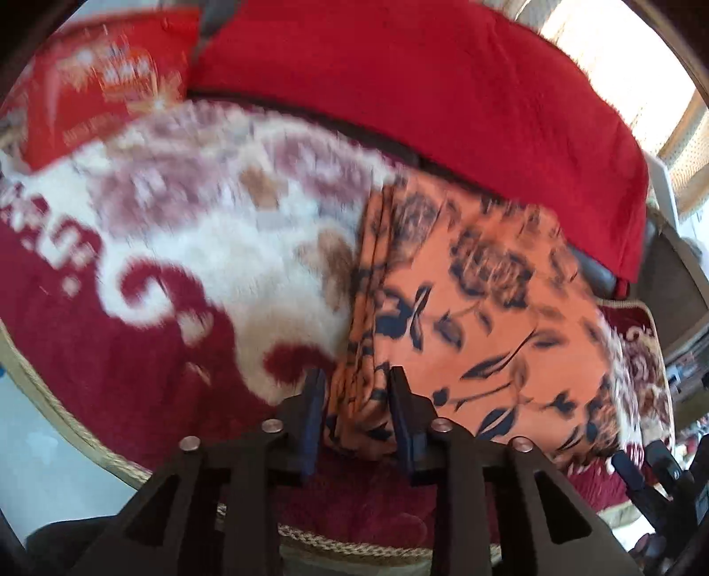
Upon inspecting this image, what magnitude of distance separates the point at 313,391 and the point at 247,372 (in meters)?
0.056

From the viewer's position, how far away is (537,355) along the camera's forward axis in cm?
13.6

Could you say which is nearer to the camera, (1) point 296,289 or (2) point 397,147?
(1) point 296,289

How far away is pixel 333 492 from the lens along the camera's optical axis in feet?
0.398

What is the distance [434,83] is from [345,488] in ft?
1.878

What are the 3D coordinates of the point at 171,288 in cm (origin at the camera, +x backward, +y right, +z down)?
(-13.4, -10.7, -0.9)

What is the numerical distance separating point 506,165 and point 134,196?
57.6 centimetres

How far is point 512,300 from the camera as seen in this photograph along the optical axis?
0.535ft

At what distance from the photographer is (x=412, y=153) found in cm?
42.4

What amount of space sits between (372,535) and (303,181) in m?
0.285

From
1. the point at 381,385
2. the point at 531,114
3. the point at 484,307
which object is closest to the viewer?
the point at 381,385

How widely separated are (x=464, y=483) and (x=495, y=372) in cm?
9.5

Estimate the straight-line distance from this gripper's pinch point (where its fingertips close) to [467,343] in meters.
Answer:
0.066

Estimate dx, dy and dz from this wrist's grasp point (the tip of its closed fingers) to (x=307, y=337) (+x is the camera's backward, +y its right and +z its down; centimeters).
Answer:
(-3.1, -2.8, -1.4)

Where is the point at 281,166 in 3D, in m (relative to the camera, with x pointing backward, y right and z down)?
(-0.237, -0.071, -0.134)

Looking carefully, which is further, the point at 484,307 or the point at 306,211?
the point at 306,211

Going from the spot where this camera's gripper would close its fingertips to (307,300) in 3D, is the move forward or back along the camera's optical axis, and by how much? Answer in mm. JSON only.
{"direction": "forward", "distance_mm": 45}

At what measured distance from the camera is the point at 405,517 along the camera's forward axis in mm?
122

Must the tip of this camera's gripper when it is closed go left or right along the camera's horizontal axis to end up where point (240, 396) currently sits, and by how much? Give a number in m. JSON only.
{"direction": "left", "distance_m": 0.058}

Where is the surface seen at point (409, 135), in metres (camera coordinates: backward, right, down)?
(-0.406, 0.096, -0.293)

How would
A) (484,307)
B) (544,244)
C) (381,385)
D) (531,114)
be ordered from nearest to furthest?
(381,385) < (484,307) < (544,244) < (531,114)

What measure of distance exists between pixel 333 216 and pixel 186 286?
0.143 meters

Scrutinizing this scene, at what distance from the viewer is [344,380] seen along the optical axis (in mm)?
144

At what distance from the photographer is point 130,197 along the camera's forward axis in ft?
0.519

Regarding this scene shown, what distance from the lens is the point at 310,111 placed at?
0.382 m

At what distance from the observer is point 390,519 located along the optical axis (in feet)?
0.392
